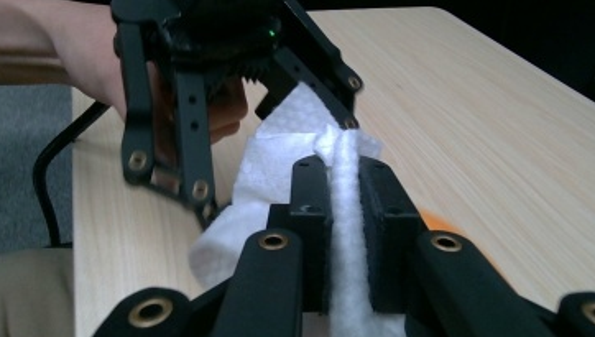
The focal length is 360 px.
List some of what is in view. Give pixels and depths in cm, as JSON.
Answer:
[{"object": "wipe", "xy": [347, 232], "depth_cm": 8.5}]

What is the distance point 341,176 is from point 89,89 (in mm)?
156

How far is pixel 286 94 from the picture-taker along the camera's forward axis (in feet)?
0.538

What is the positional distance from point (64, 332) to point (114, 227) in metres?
0.117

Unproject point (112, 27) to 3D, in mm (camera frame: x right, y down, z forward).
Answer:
(-92, -71, 177)

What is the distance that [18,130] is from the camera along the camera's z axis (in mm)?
1298

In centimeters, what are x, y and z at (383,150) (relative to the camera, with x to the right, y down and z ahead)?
(8.2, -1.7, 34.0)

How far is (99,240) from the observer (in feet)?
0.781

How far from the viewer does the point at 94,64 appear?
174mm

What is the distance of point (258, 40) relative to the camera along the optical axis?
0.148m

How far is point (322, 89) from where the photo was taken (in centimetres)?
15.9

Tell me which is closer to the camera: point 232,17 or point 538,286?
point 232,17

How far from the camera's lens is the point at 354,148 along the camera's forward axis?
110 millimetres

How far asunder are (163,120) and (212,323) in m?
0.113

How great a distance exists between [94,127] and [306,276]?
0.305 metres

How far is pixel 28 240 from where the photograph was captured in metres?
0.998

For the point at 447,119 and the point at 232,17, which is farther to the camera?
the point at 447,119

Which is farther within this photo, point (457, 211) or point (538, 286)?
point (457, 211)
